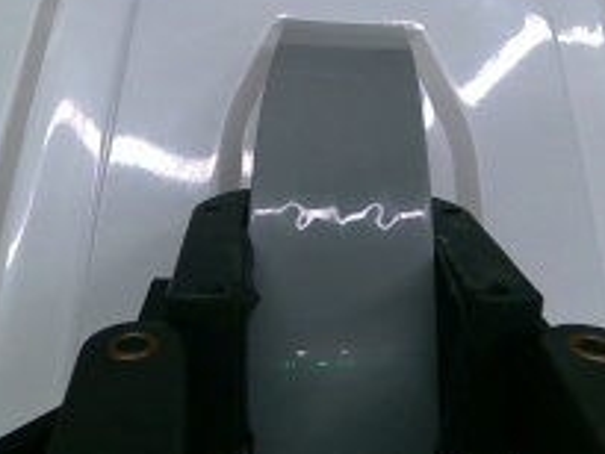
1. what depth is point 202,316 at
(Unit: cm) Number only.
7.5
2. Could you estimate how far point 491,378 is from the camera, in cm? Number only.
7.7
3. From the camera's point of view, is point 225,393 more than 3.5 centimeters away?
Yes
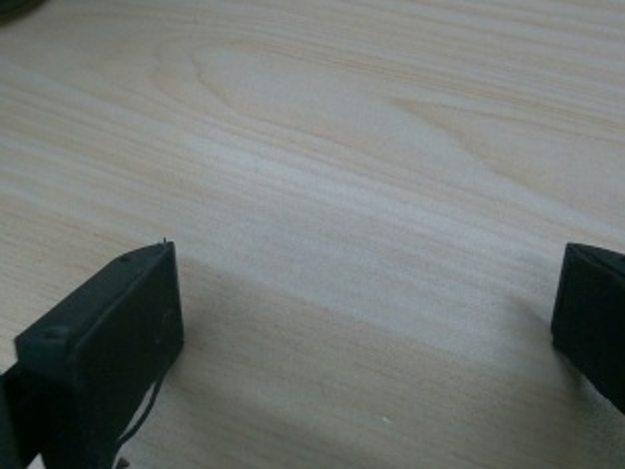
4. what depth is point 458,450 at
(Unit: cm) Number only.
8.8
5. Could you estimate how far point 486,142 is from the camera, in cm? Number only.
12.6
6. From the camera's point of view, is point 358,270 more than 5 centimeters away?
Yes
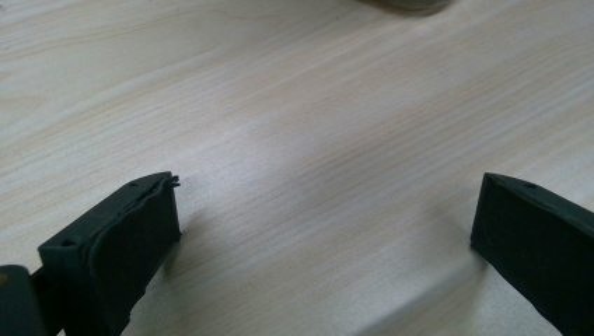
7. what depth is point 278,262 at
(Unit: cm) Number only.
9.8
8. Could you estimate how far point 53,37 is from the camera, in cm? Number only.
13.9
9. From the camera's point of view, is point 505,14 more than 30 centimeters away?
No
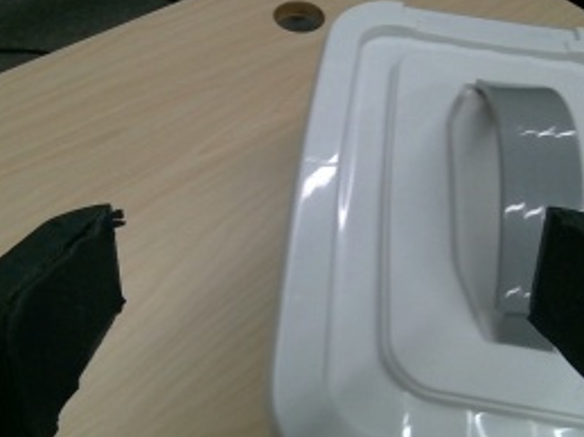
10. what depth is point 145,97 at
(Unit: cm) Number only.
39.6
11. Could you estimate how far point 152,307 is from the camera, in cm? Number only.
30.1
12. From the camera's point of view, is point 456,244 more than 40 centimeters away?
No
